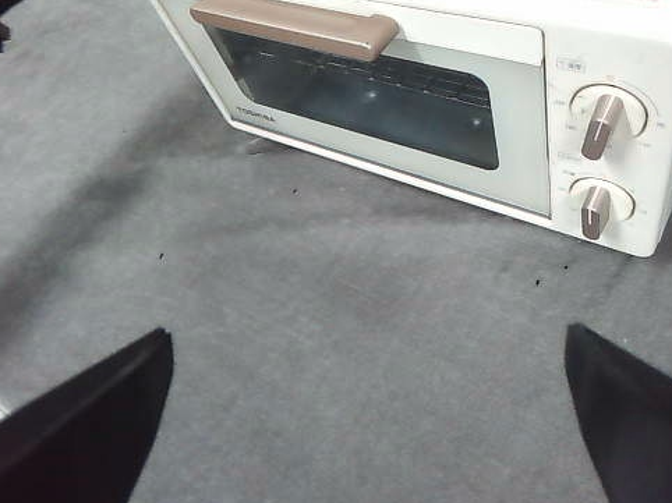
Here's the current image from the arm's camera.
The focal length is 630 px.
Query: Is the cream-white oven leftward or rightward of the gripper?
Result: right
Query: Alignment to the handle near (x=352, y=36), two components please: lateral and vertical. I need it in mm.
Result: 9 left, 30 up
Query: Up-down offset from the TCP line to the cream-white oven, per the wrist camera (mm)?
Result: 33 up
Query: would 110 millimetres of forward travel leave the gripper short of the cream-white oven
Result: Yes.
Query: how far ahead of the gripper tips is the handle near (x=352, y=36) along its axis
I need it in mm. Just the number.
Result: 239
